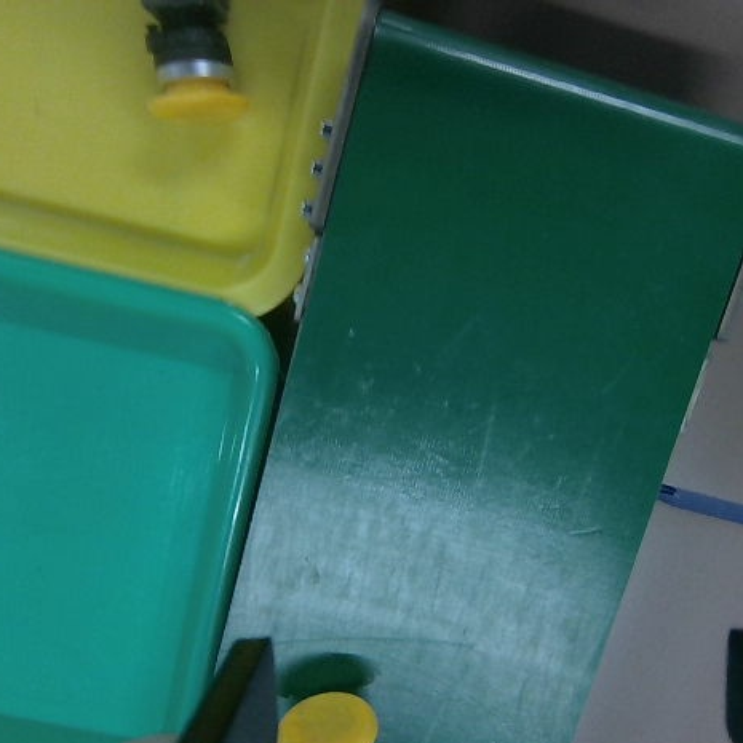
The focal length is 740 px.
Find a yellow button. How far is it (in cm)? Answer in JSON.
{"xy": [202, 96], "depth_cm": 28.0}
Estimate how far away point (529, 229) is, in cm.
26.7
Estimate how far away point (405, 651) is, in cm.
29.8
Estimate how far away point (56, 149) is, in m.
0.309
